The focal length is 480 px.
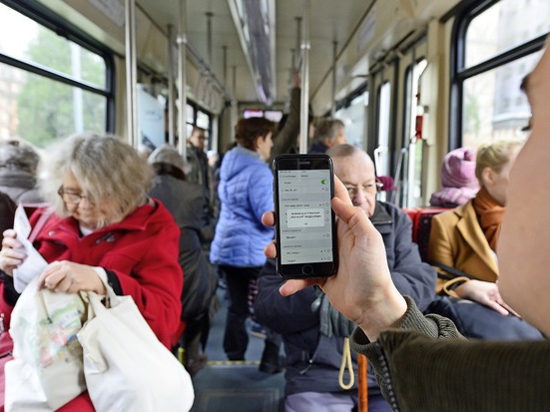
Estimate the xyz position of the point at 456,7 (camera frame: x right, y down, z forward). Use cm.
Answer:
(159, -174, 415)

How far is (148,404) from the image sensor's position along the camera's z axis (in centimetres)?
134

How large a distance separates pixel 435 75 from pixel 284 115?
1.69m

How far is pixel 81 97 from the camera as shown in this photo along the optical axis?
4.92 m

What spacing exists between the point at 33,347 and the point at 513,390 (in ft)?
4.16

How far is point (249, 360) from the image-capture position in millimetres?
3274

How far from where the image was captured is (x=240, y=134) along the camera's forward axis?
129 inches

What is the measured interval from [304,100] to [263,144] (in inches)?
32.4

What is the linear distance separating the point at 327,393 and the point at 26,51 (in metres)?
3.46

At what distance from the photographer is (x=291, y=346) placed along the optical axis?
1.73 meters

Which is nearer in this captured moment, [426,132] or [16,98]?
[16,98]

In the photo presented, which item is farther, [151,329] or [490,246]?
[490,246]

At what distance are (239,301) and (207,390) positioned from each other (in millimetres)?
710

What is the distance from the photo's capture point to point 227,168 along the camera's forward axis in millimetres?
3252

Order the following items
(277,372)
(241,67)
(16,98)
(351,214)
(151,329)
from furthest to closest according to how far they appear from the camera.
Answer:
1. (241,67)
2. (16,98)
3. (277,372)
4. (151,329)
5. (351,214)

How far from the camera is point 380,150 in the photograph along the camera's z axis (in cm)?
647

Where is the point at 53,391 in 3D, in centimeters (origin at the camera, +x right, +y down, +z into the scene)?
(-61, 51, 132)

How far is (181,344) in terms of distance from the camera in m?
2.62

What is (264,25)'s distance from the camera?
5.23 m

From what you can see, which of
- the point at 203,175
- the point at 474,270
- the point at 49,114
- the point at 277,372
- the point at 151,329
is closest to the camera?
the point at 151,329

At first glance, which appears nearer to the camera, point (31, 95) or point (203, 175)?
point (31, 95)

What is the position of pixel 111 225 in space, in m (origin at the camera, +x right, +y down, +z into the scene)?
(-0.60, 0.07, 1.77)

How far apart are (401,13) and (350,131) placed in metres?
5.13
